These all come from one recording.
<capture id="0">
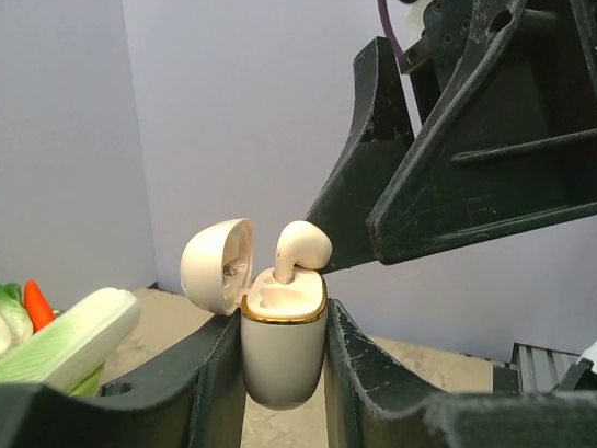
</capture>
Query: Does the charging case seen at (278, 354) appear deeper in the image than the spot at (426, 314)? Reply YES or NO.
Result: NO
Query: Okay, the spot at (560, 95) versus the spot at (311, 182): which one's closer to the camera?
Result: the spot at (560, 95)
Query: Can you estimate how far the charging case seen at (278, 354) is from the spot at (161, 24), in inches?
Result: 32.1 inches
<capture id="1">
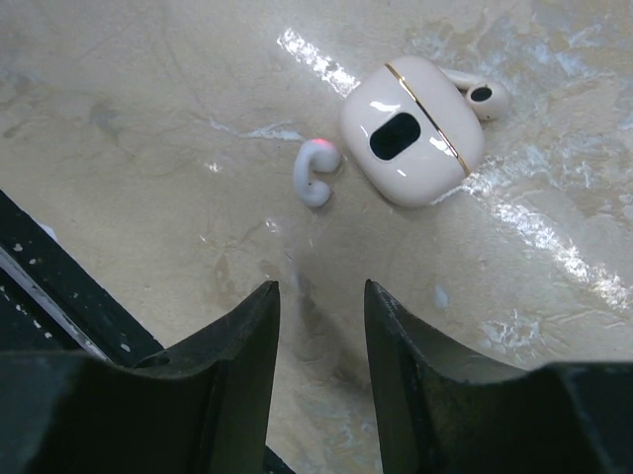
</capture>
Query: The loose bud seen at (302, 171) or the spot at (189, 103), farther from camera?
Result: the spot at (189, 103)
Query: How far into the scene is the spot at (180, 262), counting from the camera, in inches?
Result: 7.5 inches
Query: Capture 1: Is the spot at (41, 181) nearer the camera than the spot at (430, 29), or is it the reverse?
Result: the spot at (430, 29)
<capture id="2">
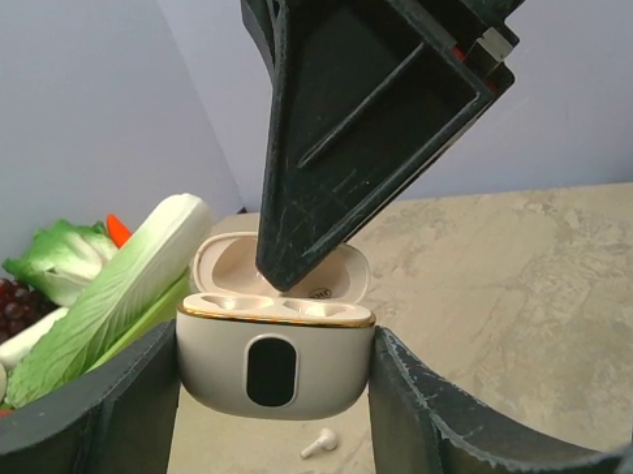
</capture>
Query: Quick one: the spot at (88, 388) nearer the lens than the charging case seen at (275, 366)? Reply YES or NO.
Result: YES
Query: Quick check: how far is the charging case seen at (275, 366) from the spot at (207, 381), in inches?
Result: 0.7 inches
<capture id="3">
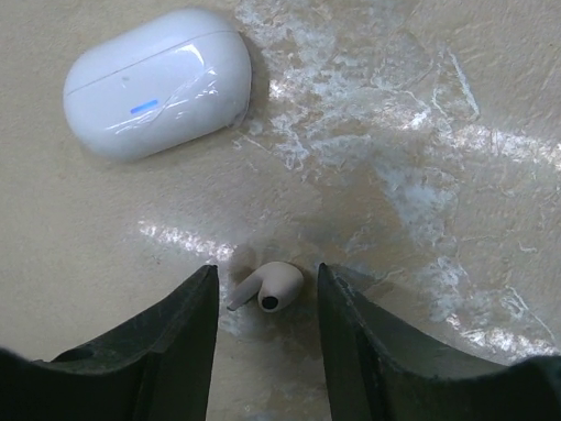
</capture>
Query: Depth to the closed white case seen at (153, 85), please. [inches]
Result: 5.3 inches
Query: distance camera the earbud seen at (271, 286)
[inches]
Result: 5.6 inches
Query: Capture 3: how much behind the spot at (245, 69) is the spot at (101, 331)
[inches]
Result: 1.6 inches
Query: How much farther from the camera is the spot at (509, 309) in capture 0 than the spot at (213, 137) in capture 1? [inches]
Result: 18.9 inches
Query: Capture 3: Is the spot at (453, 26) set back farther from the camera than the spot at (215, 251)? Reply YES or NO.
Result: NO
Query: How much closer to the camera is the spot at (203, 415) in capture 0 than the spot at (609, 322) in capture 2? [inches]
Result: 13.9 inches
